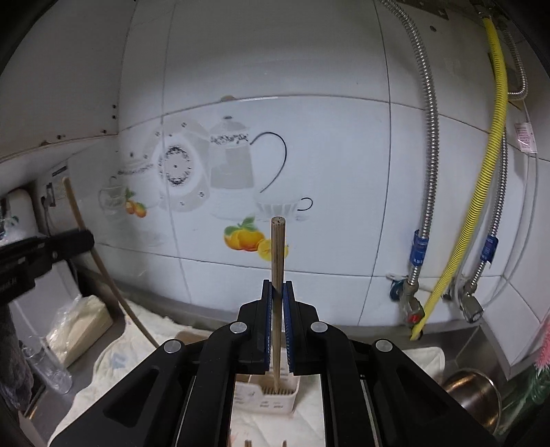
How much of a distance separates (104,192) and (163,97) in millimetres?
250

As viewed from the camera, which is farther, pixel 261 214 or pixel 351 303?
pixel 351 303

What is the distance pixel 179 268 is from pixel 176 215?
0.109 m

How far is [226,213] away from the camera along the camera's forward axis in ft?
1.008

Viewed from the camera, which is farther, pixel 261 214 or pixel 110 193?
pixel 110 193

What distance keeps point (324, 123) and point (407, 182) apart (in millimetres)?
133

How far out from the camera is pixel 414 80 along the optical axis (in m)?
0.177

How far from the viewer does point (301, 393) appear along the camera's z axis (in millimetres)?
314

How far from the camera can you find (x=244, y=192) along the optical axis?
0.289 metres

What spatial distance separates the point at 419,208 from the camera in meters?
0.243

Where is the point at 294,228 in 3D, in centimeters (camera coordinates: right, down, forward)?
(2.8, -0.8, 29.5)

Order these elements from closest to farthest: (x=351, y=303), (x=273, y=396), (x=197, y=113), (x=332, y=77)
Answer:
(x=332, y=77)
(x=273, y=396)
(x=197, y=113)
(x=351, y=303)

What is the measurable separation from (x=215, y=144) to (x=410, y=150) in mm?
264

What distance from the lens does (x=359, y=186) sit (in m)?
0.254

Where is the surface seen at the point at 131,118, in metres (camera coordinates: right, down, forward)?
(-0.256, -0.207, 0.274)

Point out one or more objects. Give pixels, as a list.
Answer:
- small steel pot [471,395]

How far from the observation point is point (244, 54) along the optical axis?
21.1cm

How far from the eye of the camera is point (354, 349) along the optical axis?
0.070m
